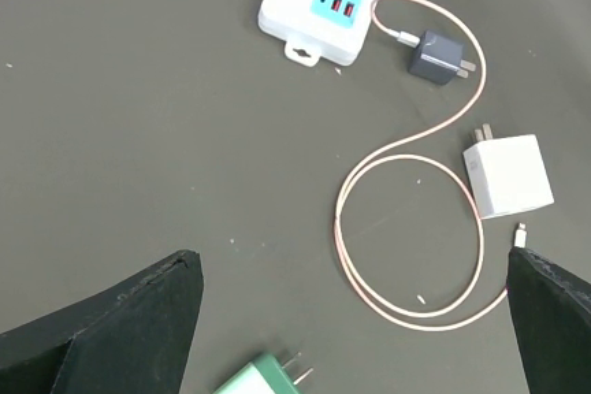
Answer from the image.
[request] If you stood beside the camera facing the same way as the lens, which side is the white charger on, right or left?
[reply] right
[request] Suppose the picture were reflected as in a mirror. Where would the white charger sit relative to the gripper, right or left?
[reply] left
